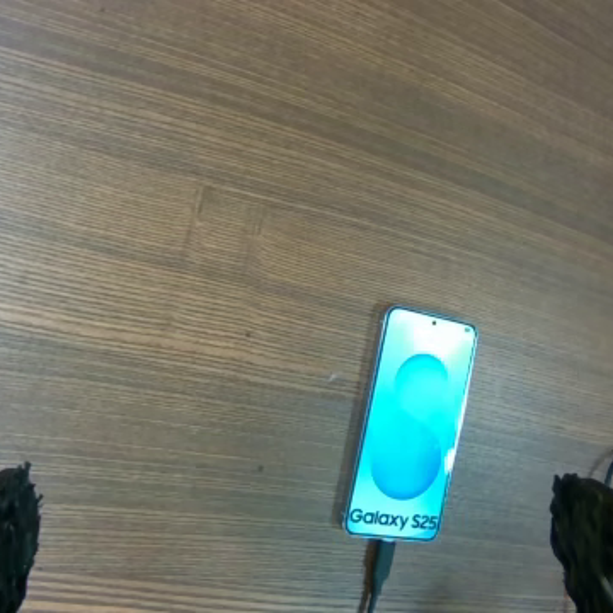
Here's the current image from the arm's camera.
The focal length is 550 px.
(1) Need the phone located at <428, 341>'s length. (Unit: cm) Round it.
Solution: 14 cm
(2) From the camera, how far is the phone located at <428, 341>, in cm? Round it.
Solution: 36 cm
